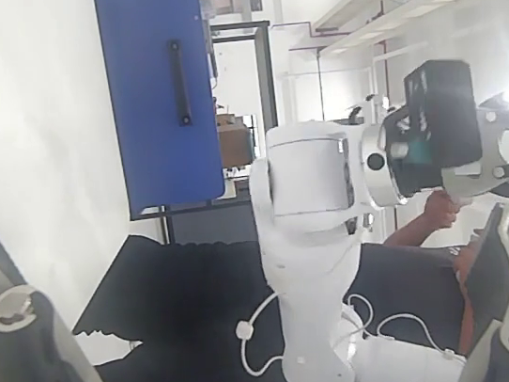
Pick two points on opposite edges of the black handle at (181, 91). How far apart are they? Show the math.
Actual span: about 13.5 cm
Edges: (173, 39), (186, 125)
Apparent span = sqrt((186 - 173)^2 + (125 - 39)^2) = 87 px
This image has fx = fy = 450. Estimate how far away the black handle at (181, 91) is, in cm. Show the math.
Distance from the camera = focal length * actual span / apparent span = 450 * 13.5 / 87 = 69.8 cm
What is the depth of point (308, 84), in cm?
752.8
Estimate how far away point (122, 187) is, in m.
0.667
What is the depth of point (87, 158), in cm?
50.4
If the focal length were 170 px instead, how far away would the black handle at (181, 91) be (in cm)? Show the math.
Distance from the camera = focal length * actual span / apparent span = 170 * 13.5 / 87 = 26.4 cm
